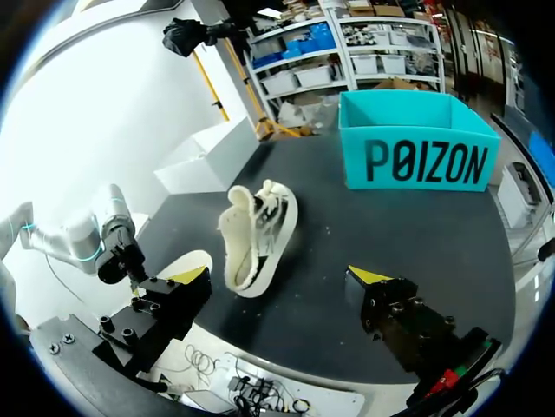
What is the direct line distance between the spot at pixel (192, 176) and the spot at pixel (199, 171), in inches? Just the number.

2.4

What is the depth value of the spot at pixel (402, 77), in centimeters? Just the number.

128.0

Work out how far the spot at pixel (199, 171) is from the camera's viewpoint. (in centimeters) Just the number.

54.5

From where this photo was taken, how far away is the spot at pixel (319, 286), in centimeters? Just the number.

28.3

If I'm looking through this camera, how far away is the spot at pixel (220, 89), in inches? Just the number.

73.0

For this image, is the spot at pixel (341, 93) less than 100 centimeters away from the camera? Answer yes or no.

Yes

